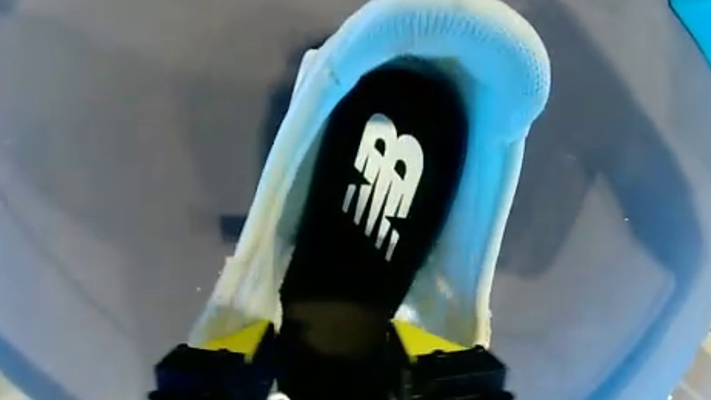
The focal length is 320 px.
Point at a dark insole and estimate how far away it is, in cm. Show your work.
Pixel: (391, 159)
Edge pixels: (300, 221), (425, 259)
Apparent size = √((425 - 300)² + (259 - 221)²) = 131 px
Actual size ≈ 5.8 cm
Depth = focal length × actual size / apparent size = 320 × 5.8 / 131 = 14.2 cm
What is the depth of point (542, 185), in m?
0.182
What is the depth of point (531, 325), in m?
0.211
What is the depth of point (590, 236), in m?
0.195
